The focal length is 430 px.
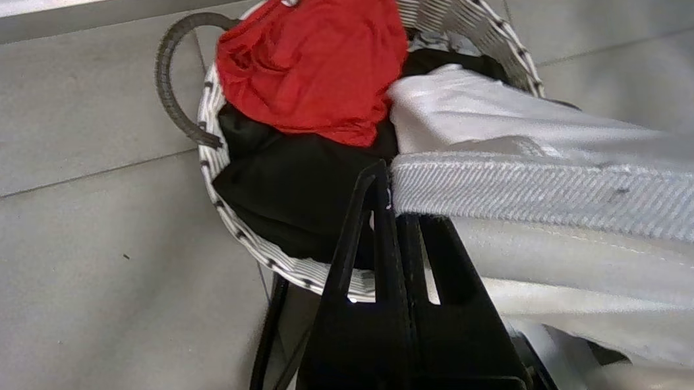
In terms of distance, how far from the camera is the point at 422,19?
548mm

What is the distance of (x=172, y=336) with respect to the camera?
0.732m

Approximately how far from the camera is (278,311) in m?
0.757

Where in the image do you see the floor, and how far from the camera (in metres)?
[62,280], 0.708 metres

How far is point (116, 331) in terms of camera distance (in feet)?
2.356

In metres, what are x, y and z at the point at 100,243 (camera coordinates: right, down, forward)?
(-0.415, 0.081, 0.719)

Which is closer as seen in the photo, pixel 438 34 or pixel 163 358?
pixel 438 34

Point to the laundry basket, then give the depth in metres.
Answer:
(491,24), 0.483 metres

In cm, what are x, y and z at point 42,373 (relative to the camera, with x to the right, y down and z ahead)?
(-49.9, 29.2, 69.9)

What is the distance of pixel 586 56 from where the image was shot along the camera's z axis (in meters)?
0.873

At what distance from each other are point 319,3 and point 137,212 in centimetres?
50.7

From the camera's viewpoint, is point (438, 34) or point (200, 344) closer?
point (438, 34)

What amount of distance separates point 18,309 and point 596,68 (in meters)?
1.161

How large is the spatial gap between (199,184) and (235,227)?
34.2 cm

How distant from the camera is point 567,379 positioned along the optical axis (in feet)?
1.853

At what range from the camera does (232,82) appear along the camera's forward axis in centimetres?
44.6

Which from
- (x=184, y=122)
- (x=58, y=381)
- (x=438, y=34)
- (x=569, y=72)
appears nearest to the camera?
(x=184, y=122)

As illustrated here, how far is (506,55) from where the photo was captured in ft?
1.624

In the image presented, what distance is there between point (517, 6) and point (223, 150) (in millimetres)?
702
